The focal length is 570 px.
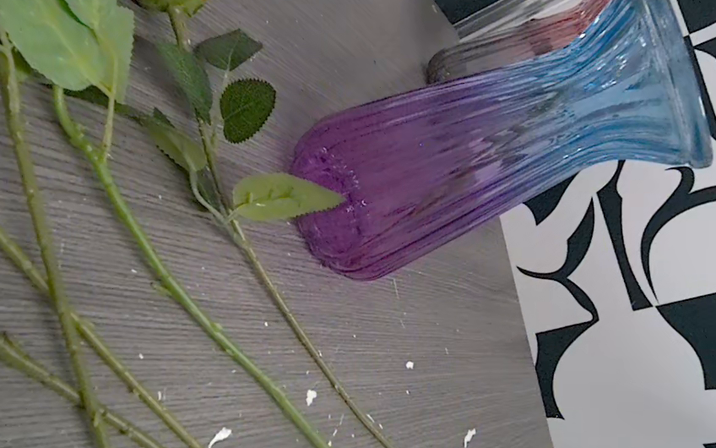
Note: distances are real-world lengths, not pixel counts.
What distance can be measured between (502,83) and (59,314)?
0.245 m

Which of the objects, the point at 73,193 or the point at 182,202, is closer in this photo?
the point at 73,193

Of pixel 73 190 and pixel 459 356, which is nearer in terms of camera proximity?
pixel 73 190

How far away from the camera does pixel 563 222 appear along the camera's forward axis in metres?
0.842

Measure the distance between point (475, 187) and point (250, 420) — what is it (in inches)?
6.65

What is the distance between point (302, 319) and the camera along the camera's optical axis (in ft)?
1.106

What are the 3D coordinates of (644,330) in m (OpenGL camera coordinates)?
(0.381, -0.133, -0.763)

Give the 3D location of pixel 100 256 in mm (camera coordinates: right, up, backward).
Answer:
(-105, -13, -228)

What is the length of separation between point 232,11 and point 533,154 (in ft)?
0.677

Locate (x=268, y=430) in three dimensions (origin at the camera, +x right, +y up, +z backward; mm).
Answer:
(-45, -98, -284)

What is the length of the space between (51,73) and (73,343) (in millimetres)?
93

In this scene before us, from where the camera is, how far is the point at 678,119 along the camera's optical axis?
10.79 inches

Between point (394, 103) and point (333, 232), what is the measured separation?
0.268ft

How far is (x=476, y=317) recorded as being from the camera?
0.613 m

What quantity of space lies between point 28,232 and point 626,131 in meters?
0.274

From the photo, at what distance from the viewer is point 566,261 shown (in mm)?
830

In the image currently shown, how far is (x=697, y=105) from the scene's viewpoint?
274mm

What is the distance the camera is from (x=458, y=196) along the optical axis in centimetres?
32.6

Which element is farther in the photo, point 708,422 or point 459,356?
point 708,422

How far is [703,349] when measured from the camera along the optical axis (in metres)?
0.724

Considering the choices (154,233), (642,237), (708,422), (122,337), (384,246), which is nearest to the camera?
(122,337)

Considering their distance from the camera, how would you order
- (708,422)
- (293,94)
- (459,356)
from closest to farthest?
(293,94)
(459,356)
(708,422)

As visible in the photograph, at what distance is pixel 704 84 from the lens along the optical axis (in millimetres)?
787
